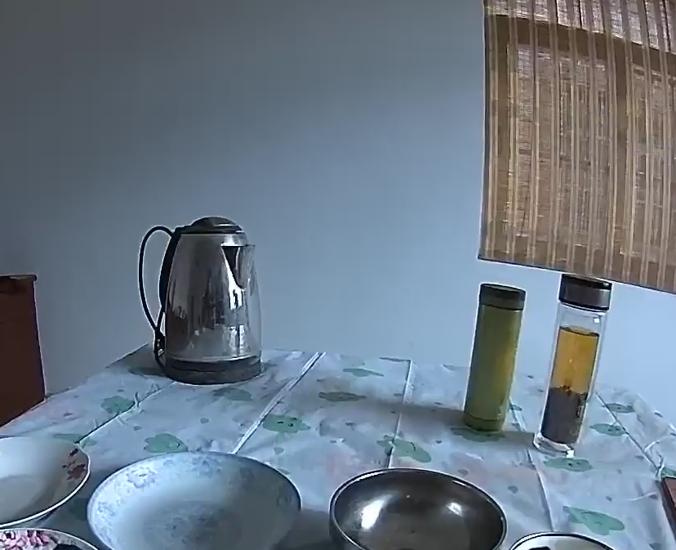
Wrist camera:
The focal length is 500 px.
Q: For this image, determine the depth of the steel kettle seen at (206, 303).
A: The camera is 0.747 metres from the steel kettle seen at (206, 303).
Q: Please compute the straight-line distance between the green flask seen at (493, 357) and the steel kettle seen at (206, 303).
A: Straight line: 0.425 metres.
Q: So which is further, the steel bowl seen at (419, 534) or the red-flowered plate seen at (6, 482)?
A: It's the red-flowered plate.
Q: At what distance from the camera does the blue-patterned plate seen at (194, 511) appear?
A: 0.388 metres from the camera.
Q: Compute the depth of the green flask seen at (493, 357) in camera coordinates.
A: 0.615 metres or so.
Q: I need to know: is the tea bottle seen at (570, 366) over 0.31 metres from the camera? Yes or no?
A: yes
